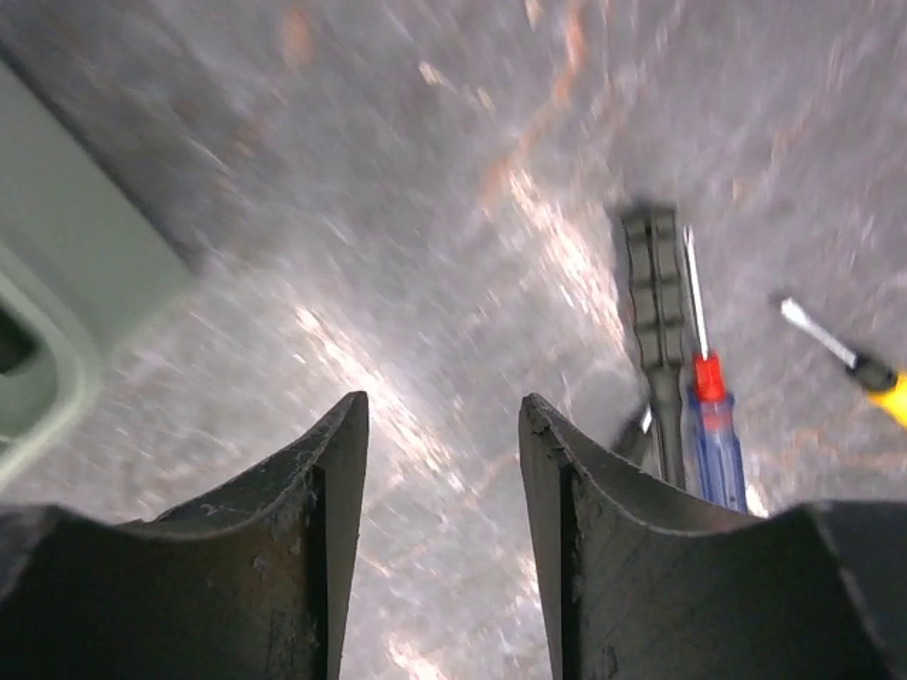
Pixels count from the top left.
Closer to the jaws, the yellow-handled screwdriver at (x=883, y=383) or is it the blue-handled screwdriver at (x=719, y=461)? Answer in a sentence.

Considering the yellow-handled screwdriver at (x=883, y=383) and the blue-handled screwdriver at (x=719, y=461), the one nearest the gripper tips turns out to be the blue-handled screwdriver.

